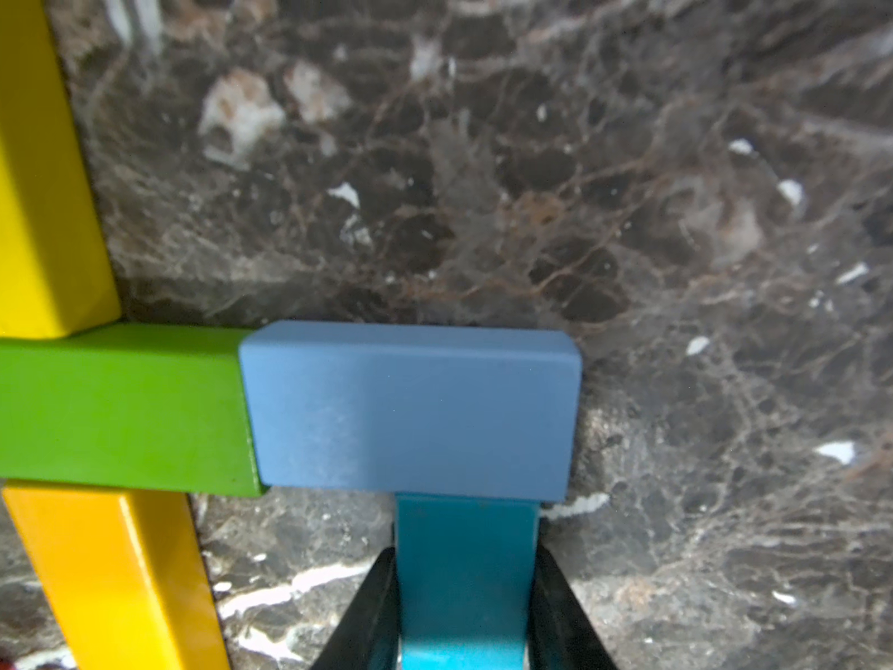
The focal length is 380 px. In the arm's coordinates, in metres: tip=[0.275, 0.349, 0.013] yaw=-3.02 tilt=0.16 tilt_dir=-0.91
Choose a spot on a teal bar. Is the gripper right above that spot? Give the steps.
Teal bar: at (466, 581)
Where the gripper would land: (463, 556)
Error right in the image ≈ 0.002 m
Error up in the image ≈ 0.008 m, after correcting for the viewing angle (in raw pixels, the point is below the landing spot)
Image right, in the arm's axes = (cos(yaw), sin(yaw)) = (cos(-3.02), sin(-3.02)) = (-0.993, -0.121)
Image up, in the arm's axes = (-sin(yaw), cos(yaw)) = (0.121, -0.993)
Move = error right * image right + error up * image up = 0.002 * (-0.993, -0.121) + 0.008 * (0.121, -0.993) = (-0.001, -0.008) m
Goal = tip + move = (0.275, 0.349) + (-0.001, -0.008) = (0.274, 0.341) m
Length of the move = sqrt((-0.001)^2 + (-0.008)^2) = 0.008 m
Lined up (within 0.02 m)? 0.008 < 0.02, so yes
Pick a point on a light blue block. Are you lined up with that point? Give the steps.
Light blue block: at (411, 412)
Where the gripper would land: (463, 556)
Error right in the image ≈ -0.008 m
Error up in the image ≈ 0.045 m
Image right, in the arm's axes = (cos(yaw), sin(yaw)) = (cos(-3.02), sin(-3.02)) = (-0.993, -0.121)
Image up, in the arm's axes = (-sin(yaw), cos(yaw)) = (0.121, -0.993)
Move = error right * image right + error up * image up = -0.008 * (-0.993, -0.121) + 0.045 * (0.121, -0.993) = (0.013, -0.044) m
Goal = tip + move = (0.275, 0.349) + (0.013, -0.044) = (0.288, 0.305) m
Length of the move = sqrt(0.013^2 + (-0.044)^2) = 0.046 m
Lined up (within 0.02 m)? 0.046 >= 0.02, so no
